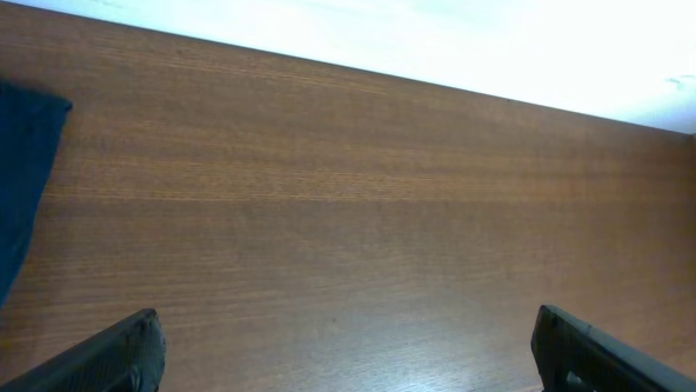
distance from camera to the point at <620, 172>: 667 millimetres.
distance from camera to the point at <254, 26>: 335 millimetres.
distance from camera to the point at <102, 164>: 301 millimetres.
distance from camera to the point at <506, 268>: 496 millimetres.
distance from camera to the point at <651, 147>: 737 millimetres.
